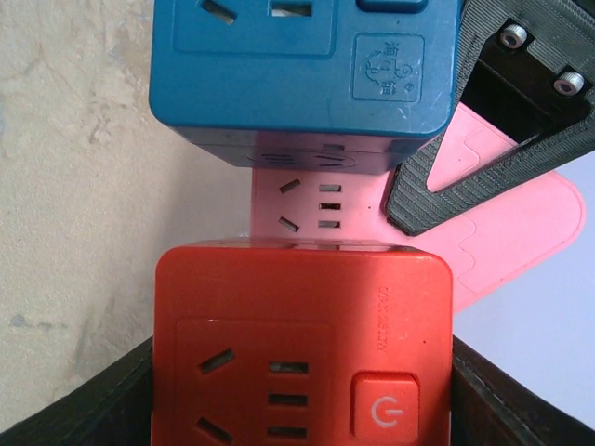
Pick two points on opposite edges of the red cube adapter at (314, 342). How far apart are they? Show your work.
Physical size: about 5.8 cm
Opposite edges: (153, 342), (451, 342)
Apparent size = 451 - 153 = 298 px
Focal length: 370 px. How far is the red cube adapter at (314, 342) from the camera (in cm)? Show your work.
Distance = focal length * physical size / apparent size = 370 * 5.8 / 298 = 7.2 cm
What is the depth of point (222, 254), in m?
0.071
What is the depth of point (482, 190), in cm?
12.0
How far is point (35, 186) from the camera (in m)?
0.181
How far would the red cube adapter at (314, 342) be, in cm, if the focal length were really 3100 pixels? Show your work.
Distance = focal length * physical size / apparent size = 3100 * 5.8 / 298 = 60.3 cm
